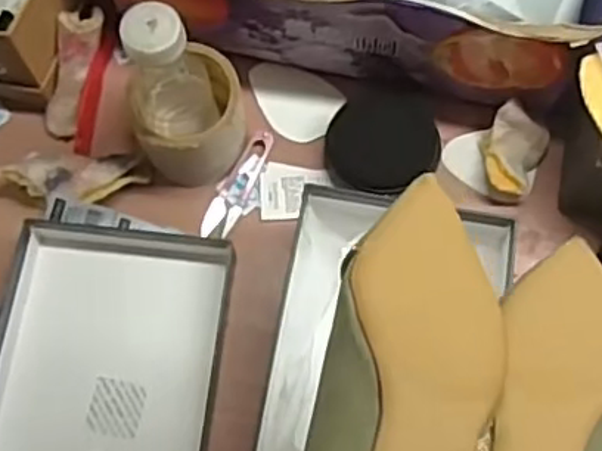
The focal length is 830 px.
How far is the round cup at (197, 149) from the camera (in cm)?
64.6
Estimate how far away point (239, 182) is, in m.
0.68
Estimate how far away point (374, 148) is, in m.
0.68
